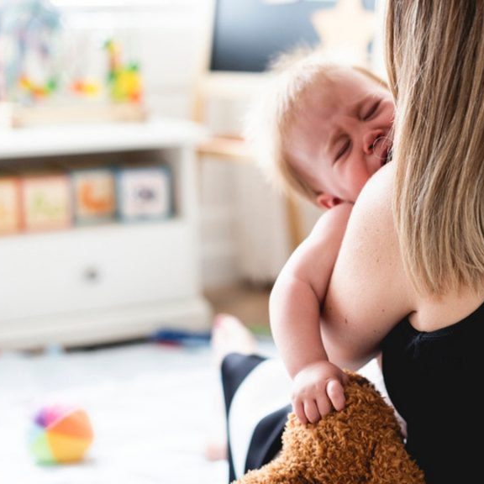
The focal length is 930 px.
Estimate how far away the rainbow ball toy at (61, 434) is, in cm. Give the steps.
Edges: (30, 435), (94, 435)
Actual size ≈ 11.3 cm
Size in pixels = 94 − 30 = 64 px
Distance = focal length × actual size / size in pixels = 930 × 11.3 / 64 = 164.2 cm
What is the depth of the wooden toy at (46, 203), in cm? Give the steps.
Edges: (46, 173), (46, 231)
Actual size ≈ 14.9 cm
Size in pixels = 231 − 173 = 58 px
Distance = focal length × actual size / size in pixels = 930 × 14.9 / 58 = 238.9 cm
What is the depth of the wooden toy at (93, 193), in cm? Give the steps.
Edges: (93, 168), (93, 224)
Actual size ≈ 14.8 cm
Size in pixels = 224 − 168 = 56 px
Distance = focal length × actual size / size in pixels = 930 × 14.8 / 56 = 245.8 cm
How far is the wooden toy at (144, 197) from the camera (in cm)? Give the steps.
Edges: (115, 194), (172, 194)
Actual size ≈ 15.3 cm
Size in pixels = 172 − 115 = 57 px
Distance = focal length × actual size / size in pixels = 930 × 15.3 / 57 = 249.6 cm
